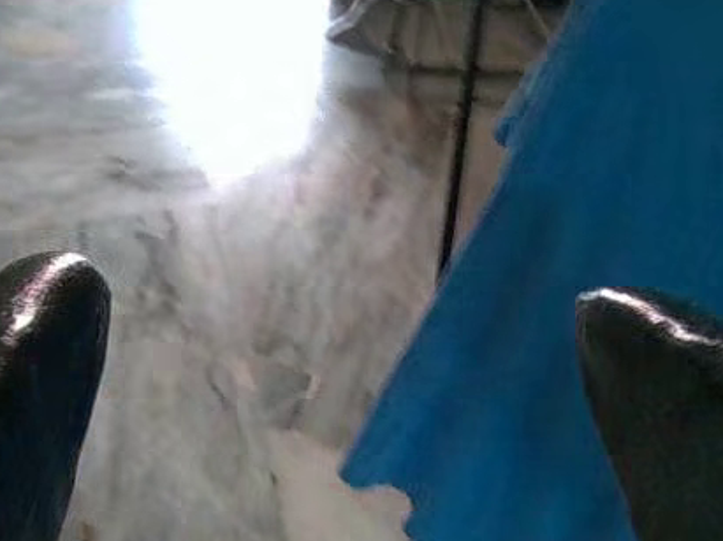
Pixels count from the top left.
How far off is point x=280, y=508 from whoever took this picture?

33.6 inches.

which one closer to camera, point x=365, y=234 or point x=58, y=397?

Point x=58, y=397.

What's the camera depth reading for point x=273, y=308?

42.6 inches.

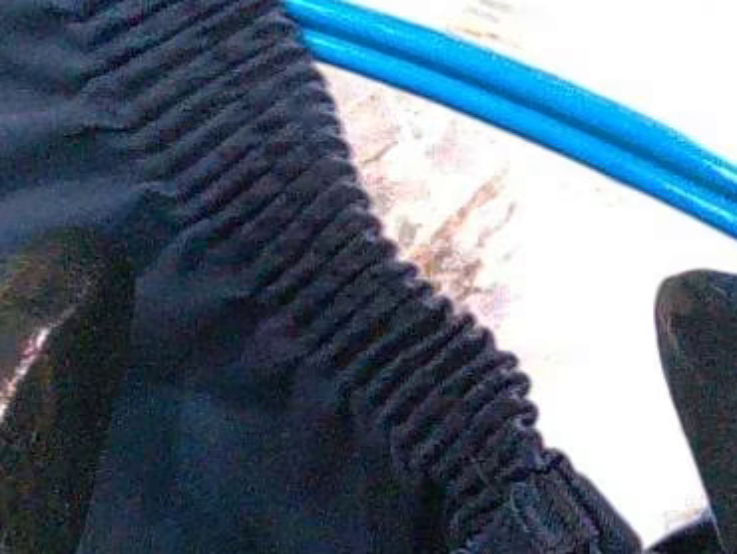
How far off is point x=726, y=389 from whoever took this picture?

3.5 inches.

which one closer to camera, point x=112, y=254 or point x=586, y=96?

Point x=112, y=254.

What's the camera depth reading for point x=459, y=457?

4.4 inches.

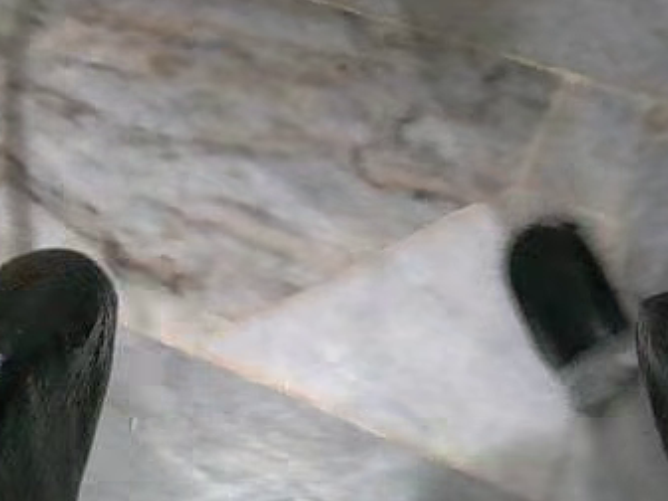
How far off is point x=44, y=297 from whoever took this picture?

3.4 inches.

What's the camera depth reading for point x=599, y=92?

23.7 inches.

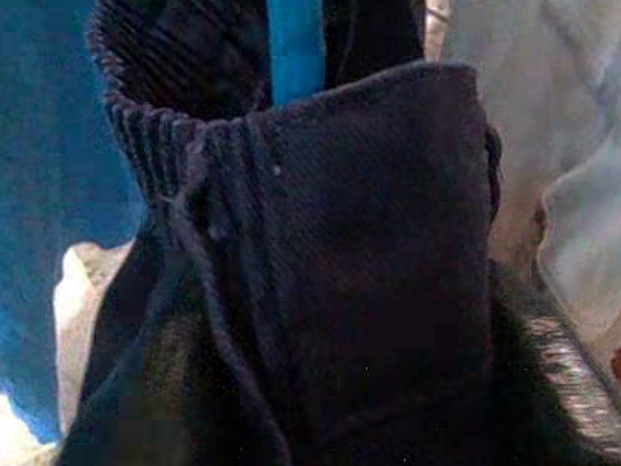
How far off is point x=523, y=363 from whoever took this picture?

2.6 inches.

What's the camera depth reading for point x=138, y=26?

4.8 inches.

